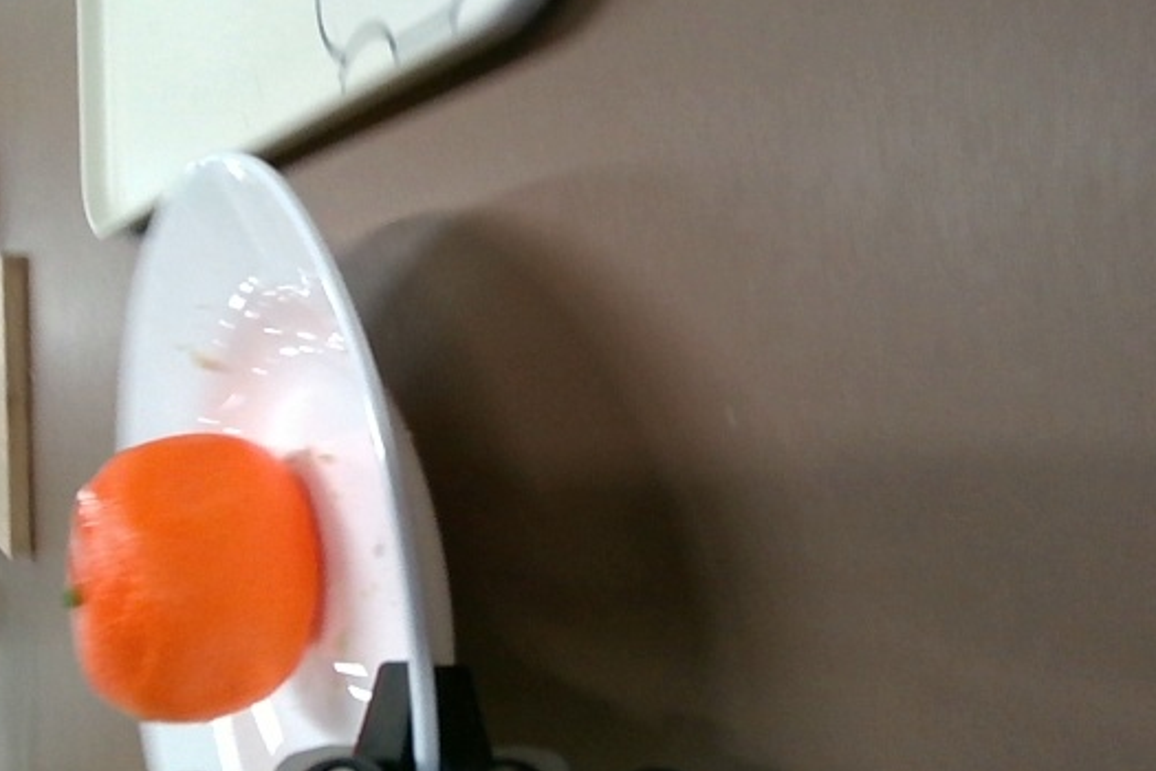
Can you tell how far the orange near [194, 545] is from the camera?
19.8 cm
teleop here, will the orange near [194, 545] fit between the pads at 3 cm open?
No
